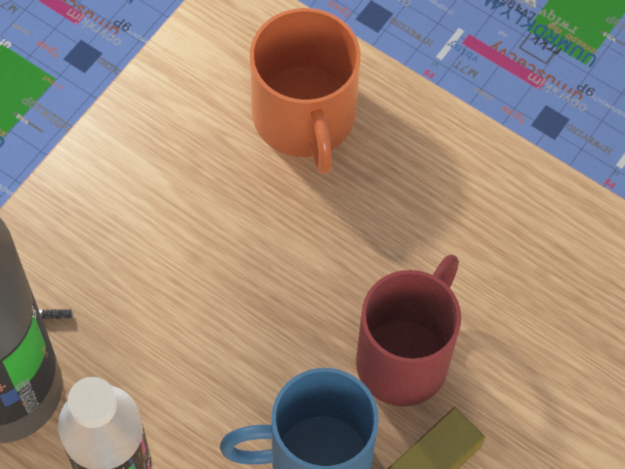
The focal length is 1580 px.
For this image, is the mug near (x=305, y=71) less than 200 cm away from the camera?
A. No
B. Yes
B
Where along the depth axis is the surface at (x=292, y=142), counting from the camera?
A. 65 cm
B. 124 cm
B
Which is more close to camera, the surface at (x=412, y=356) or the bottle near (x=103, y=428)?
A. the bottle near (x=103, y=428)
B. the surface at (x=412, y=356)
A
